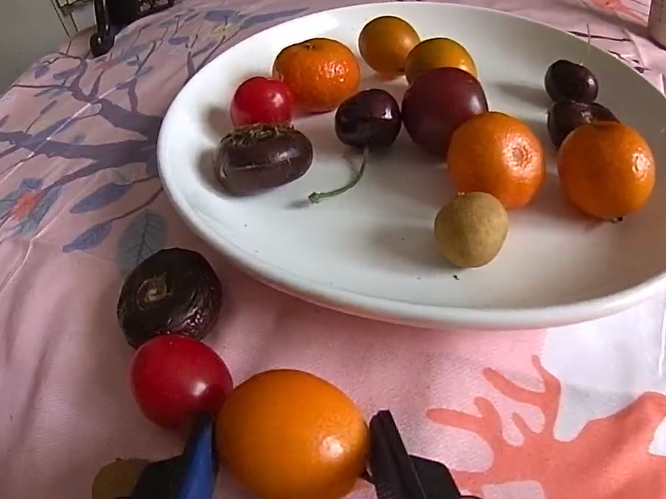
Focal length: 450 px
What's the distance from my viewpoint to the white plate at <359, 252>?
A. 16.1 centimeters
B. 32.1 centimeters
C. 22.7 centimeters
A
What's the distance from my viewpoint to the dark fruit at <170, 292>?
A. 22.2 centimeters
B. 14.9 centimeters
B
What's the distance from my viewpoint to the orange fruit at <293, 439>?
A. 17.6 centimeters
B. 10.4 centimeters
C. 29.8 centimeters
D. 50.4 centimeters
B
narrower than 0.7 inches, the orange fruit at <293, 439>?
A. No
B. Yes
A
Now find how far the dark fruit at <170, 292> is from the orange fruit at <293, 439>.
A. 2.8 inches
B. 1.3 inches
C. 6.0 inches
A
